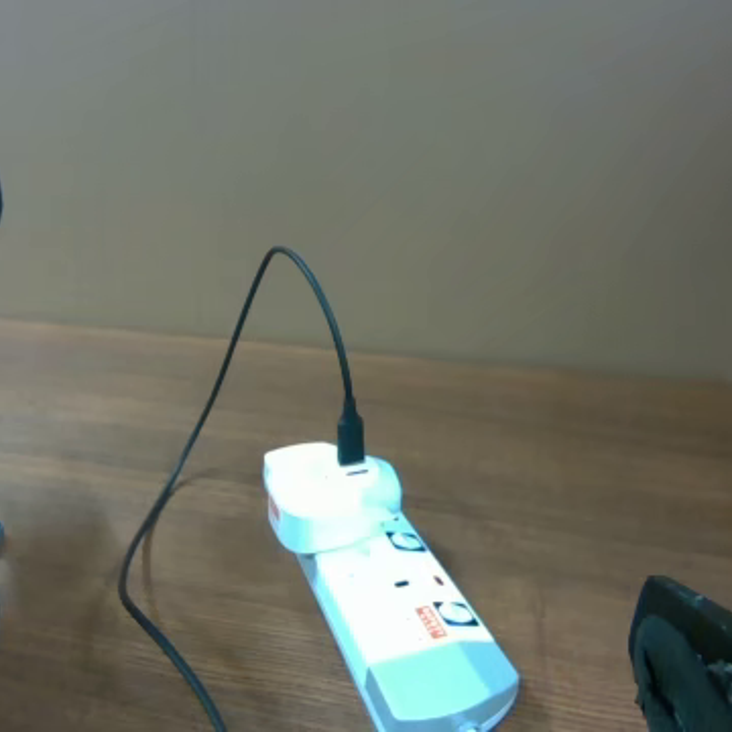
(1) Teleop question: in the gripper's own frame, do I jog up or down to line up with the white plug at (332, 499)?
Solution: down
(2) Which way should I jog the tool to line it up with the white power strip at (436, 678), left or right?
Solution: right
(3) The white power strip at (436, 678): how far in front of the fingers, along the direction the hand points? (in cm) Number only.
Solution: 12.6
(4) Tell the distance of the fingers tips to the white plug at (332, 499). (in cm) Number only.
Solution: 24.7
